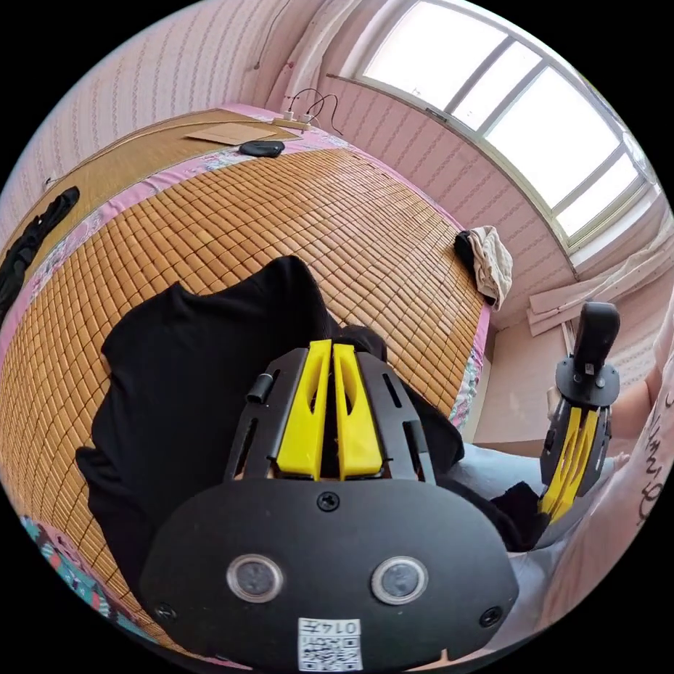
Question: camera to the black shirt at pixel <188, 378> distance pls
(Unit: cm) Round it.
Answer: 24 cm

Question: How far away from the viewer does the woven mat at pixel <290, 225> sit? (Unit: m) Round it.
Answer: 0.45 m

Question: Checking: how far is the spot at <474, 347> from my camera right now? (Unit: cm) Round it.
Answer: 52 cm

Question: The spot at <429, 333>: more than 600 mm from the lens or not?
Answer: No

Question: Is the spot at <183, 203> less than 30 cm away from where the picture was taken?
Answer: No

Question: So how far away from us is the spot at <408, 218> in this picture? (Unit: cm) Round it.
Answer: 67 cm

